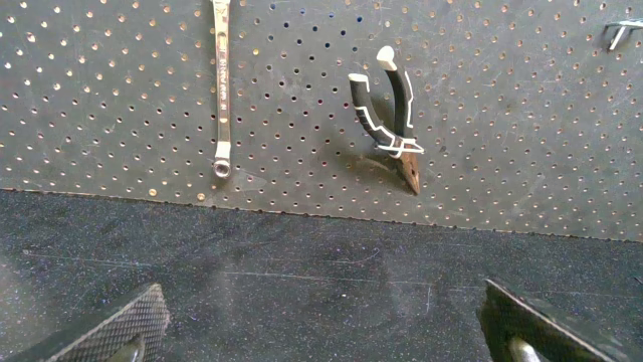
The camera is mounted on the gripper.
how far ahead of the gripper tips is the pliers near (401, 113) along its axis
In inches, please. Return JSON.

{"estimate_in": 9.4}

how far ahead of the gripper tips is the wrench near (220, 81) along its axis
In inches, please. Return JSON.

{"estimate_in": 9.2}

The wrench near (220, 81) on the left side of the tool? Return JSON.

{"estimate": true}

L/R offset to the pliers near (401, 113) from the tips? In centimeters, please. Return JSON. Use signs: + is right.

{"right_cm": 6.6}

